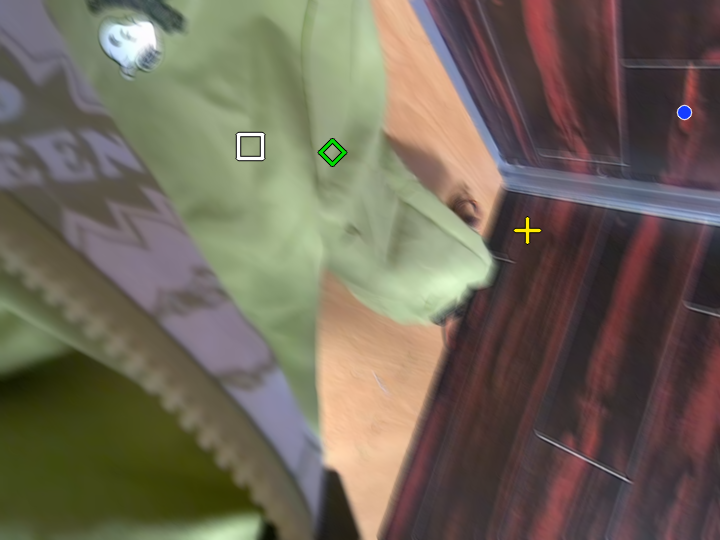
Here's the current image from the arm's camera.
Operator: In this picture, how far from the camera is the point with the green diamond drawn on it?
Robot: 28.0 cm.
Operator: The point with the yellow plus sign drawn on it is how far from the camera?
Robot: Around 73.9 cm.
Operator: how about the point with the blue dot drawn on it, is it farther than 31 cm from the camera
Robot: yes
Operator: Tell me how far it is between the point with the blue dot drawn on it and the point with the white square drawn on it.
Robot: Estimated: 46.9 cm.
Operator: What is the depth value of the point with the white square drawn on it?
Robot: Estimated at 23.4 cm.
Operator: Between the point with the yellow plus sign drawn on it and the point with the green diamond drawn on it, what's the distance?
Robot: Approximately 54.3 cm.
